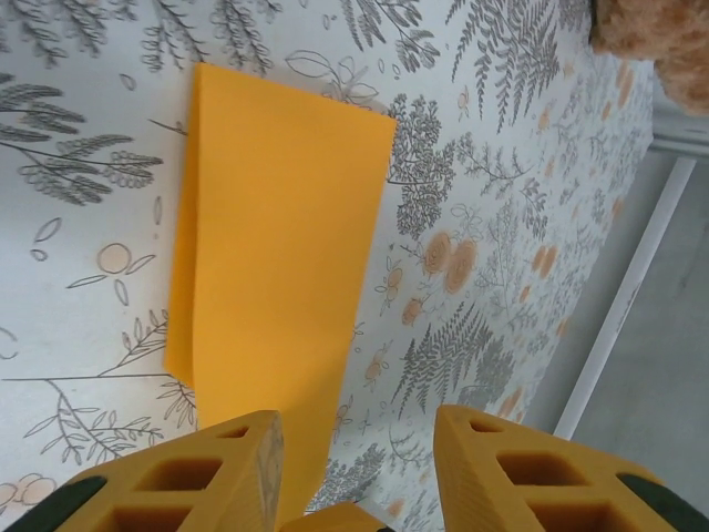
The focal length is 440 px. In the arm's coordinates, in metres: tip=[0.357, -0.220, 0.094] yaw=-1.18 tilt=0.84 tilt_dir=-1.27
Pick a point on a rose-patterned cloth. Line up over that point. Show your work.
Rose-patterned cloth: at (523, 133)
Spot straight below the gripper: (170, 294)
Error right in the image ≈ 0.267 m
Error up in the image ≈ 0.004 m
Image right, in the arm's axes = (cos(yaw), sin(yaw)) = (cos(-1.18), sin(-1.18)) = (0.381, -0.925)
Image up, in the arm's axes = (-sin(yaw), cos(yaw)) = (0.925, 0.381)
Move = error right · image right + error up · image up = 0.267 · (0.381, -0.925) + 0.004 · (0.925, 0.381) = (0.105, -0.245) m
Target = tip + move = (0.357, -0.220) + (0.105, -0.245) = (0.462, -0.465) m
Length of the move = √(0.105² + (-0.245)²) = 0.267 m
Lined up already (within 0.02 m)? 0.267 ≥ 0.02, so no
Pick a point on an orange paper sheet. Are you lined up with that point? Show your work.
Orange paper sheet: at (286, 169)
Spot straight below the gripper: (170, 294)
Error right in the image ≈ 0.049 m
Error up in the image ≈ 0.032 m
Image right, in the arm's axes = (cos(yaw), sin(yaw)) = (cos(-1.18), sin(-1.18)) = (0.381, -0.925)
Image up, in the arm's axes = (-sin(yaw), cos(yaw)) = (0.925, 0.381)
Move = error right · image right + error up · image up = 0.049 · (0.381, -0.925) + 0.032 · (0.925, 0.381) = (0.048, -0.033) m
Target = tip + move = (0.357, -0.220) + (0.048, -0.033) = (0.405, -0.253) m
Length of the move = √(0.048² + (-0.033)²) = 0.058 m
Lined up (within 0.02 m)? 0.058 ≥ 0.02, so no
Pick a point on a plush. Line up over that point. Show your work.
Plush: at (666, 32)
Spot straight below the gripper: (170, 294)
Error right in the image ≈ 0.324 m
Error up in the image ≈ 0.064 m
Image right, in the arm's axes = (cos(yaw), sin(yaw)) = (cos(-1.18), sin(-1.18)) = (0.381, -0.925)
Image up, in the arm's axes = (-sin(yaw), cos(yaw)) = (0.925, 0.381)
Move = error right · image right + error up · image up = 0.324 · (0.381, -0.925) + 0.064 · (0.925, 0.381) = (0.183, -0.275) m
Target = tip + move = (0.357, -0.220) + (0.183, -0.275) = (0.540, -0.495) m
Length of the move = √(0.183² + (-0.275)²) = 0.330 m
Lined up already (within 0.02 m)? 0.330 ≥ 0.02, so no
